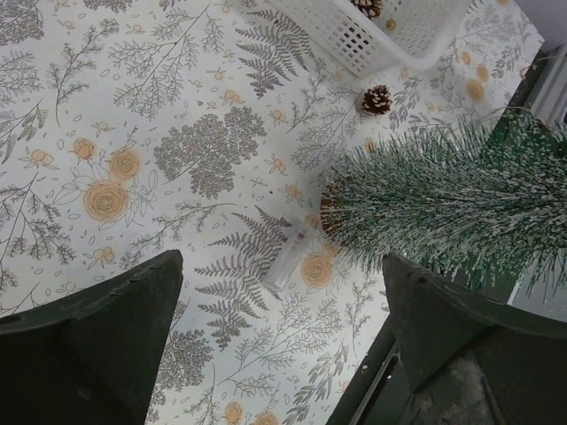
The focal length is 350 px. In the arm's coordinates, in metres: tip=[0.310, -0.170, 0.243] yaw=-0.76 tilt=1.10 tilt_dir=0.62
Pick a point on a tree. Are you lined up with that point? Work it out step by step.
Tree: at (471, 197)
Spot straight below the gripper: (204, 274)
Error right in the image ≈ 0.128 m
Error up in the image ≈ 0.043 m
Image right, in the arm's axes = (cos(yaw), sin(yaw)) = (cos(-0.76), sin(-0.76)) = (0.725, -0.689)
Image up, in the arm's axes = (-sin(yaw), cos(yaw)) = (0.689, 0.725)
Move = error right × image right + error up × image up = 0.128 × (0.725, -0.689) + 0.043 × (0.689, 0.725) = (0.122, -0.057) m
New position = tip + move = (0.310, -0.170) + (0.122, -0.057) = (0.432, -0.227) m
Length of the move = √(0.122² + (-0.057)²) = 0.135 m
Lined up (within 0.02 m)? 0.135 ≥ 0.02, so no
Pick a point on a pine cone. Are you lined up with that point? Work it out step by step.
Pine cone: at (376, 102)
Spot straight below the gripper: (204, 274)
Error right in the image ≈ 0.200 m
Error up in the image ≈ 0.219 m
Image right, in the arm's axes = (cos(yaw), sin(yaw)) = (cos(-0.76), sin(-0.76)) = (0.725, -0.689)
Image up, in the arm's axes = (-sin(yaw), cos(yaw)) = (0.689, 0.725)
Move = error right × image right + error up × image up = 0.200 × (0.725, -0.689) + 0.219 × (0.689, 0.725) = (0.296, 0.021) m
New position = tip + move = (0.310, -0.170) + (0.296, 0.021) = (0.606, -0.149) m
Length of the move = √(0.296² + 0.021²) = 0.297 m
Lined up (within 0.02 m)? 0.297 ≥ 0.02, so no
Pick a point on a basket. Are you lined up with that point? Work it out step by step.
Basket: at (359, 42)
Spot straight below the gripper: (204, 274)
Error right in the image ≈ 0.149 m
Error up in the image ≈ 0.261 m
Image right, in the arm's axes = (cos(yaw), sin(yaw)) = (cos(-0.76), sin(-0.76)) = (0.725, -0.689)
Image up, in the arm's axes = (-sin(yaw), cos(yaw)) = (0.689, 0.725)
Move = error right × image right + error up × image up = 0.149 × (0.725, -0.689) + 0.261 × (0.689, 0.725) = (0.288, 0.087) m
New position = tip + move = (0.310, -0.170) + (0.288, 0.087) = (0.598, -0.083) m
Length of the move = √(0.288² + 0.087²) = 0.301 m
Lined up (within 0.02 m)? 0.301 ≥ 0.02, so no
